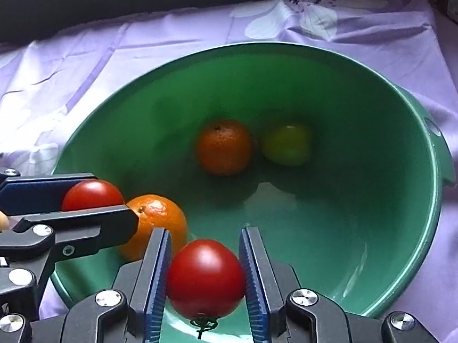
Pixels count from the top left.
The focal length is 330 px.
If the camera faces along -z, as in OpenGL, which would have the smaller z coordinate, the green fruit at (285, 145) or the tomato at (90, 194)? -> the green fruit
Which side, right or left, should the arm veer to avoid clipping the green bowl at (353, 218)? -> left
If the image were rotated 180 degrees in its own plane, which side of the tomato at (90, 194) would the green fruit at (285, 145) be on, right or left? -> left
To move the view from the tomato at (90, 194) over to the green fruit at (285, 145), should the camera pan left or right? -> right
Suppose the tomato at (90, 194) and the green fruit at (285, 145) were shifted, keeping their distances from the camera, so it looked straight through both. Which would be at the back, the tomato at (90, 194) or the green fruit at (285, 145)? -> the green fruit
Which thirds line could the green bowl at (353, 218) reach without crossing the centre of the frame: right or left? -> right
